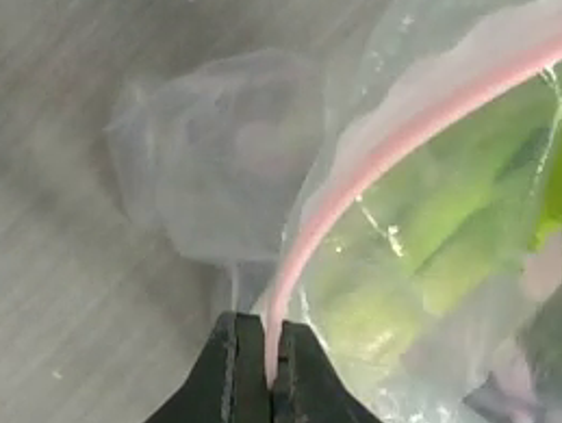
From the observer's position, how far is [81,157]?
0.35 metres

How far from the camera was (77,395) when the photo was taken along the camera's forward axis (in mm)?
375

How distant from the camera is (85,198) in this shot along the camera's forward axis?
0.36 metres

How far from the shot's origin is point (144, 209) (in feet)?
1.21

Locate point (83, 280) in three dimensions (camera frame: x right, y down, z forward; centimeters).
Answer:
(-8.4, 3.0, 36.5)

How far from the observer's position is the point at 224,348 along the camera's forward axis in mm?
125

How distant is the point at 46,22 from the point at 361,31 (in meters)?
0.14

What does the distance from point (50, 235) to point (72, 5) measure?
9.4 cm

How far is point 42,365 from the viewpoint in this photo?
36.6 cm

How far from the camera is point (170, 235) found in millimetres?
375

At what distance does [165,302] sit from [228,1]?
134 millimetres

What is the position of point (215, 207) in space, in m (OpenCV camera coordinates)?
(-0.029, -0.002, 0.380)

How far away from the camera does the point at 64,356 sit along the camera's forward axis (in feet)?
1.21

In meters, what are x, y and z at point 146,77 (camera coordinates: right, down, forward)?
(-0.056, -0.056, 0.355)

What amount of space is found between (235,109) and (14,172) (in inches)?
3.81

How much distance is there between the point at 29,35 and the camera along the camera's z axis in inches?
13.16
